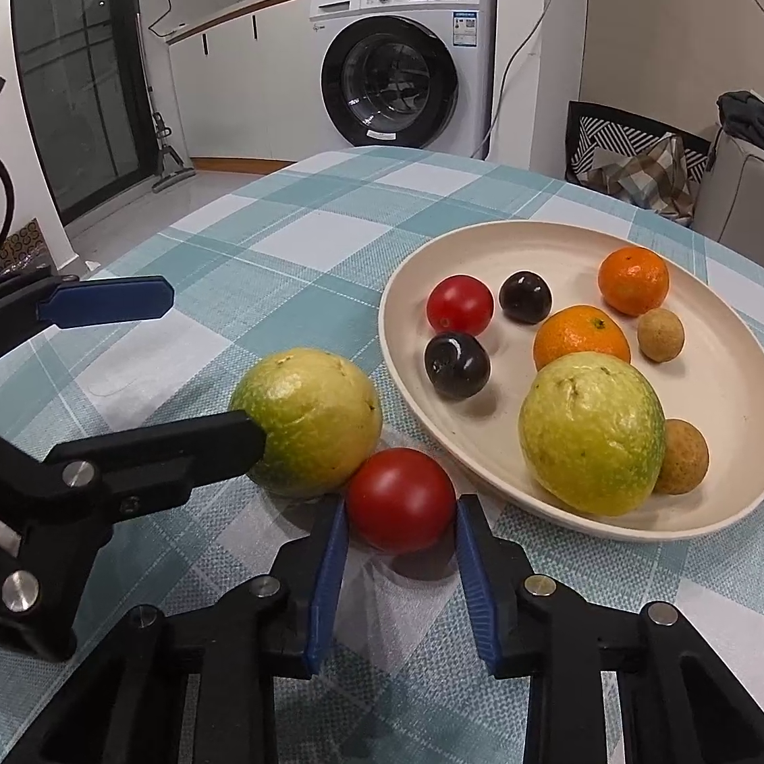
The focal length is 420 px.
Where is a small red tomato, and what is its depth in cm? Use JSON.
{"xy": [400, 496], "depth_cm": 11.0}
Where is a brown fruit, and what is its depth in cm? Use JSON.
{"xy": [685, 466], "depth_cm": 11.7}
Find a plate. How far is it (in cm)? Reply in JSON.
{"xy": [723, 383], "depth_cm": 16.6}
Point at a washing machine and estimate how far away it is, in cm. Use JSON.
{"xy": [381, 67], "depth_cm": 104.8}
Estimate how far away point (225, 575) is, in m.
0.124
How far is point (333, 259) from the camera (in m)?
0.248
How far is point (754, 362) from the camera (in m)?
0.153
